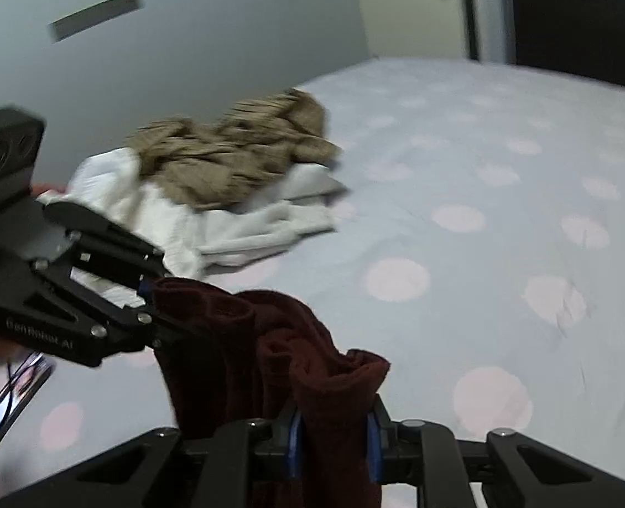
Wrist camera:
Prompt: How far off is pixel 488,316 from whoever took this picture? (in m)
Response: roughly 0.381 m

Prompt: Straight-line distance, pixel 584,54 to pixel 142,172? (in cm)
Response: roughly 213.9 cm

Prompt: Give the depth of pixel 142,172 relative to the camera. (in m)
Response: roughly 0.594 m

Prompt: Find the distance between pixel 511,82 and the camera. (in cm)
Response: roughly 103.9 cm

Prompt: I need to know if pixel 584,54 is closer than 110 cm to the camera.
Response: no

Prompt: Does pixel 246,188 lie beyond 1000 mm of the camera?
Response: no

